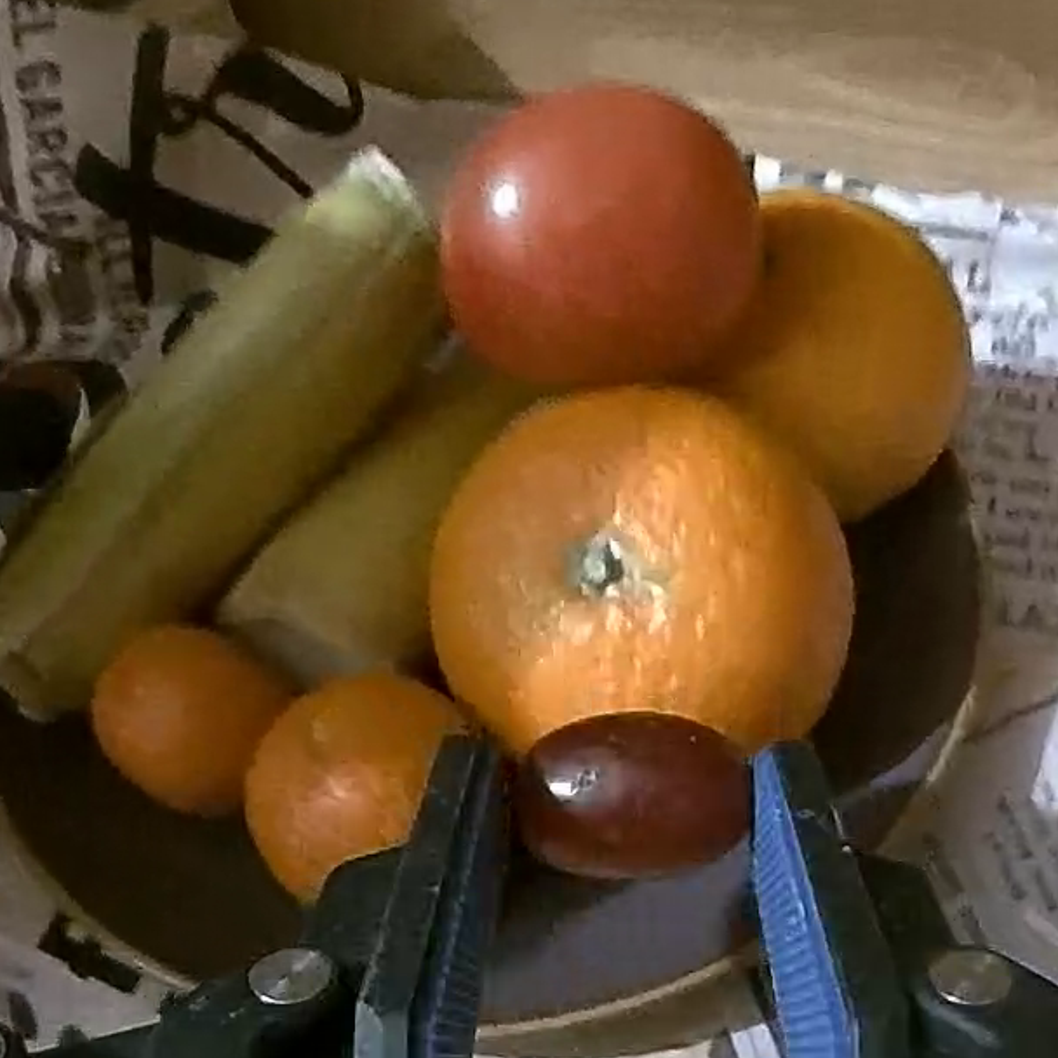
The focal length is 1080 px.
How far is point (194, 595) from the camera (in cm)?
17.2
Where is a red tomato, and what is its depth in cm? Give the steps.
Location: (604, 244)
Edges: (442, 234), (759, 234)
Apparent size = 759 - 442 = 317 px
Physical size: about 4.7 cm
Depth = focal length * physical size / apparent size = 1080 * 4.7 / 317 = 16.0 cm
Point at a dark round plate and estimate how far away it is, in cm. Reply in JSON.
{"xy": [178, 888], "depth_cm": 15.2}
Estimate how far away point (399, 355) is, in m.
0.18
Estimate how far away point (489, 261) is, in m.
0.15
